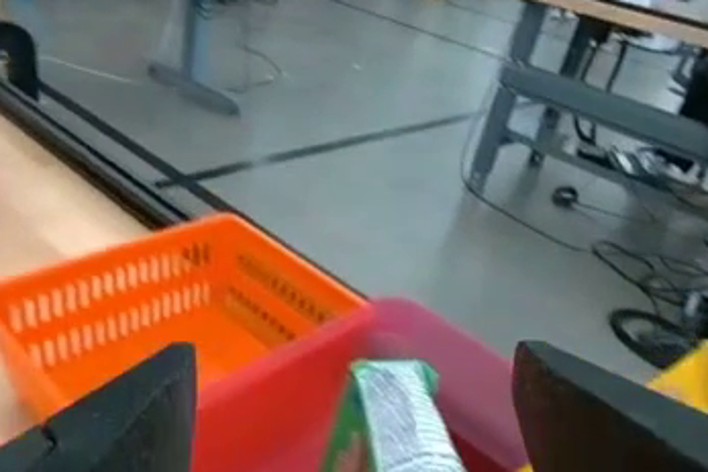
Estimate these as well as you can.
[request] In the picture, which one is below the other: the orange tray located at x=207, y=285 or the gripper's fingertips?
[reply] the gripper's fingertips
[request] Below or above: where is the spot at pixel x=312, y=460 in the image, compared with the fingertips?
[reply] below
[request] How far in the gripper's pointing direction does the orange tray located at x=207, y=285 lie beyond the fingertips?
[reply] about 25.8 centimeters
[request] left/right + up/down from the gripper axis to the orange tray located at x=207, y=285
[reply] 5.8 centimeters to the left, 9.5 centimeters down
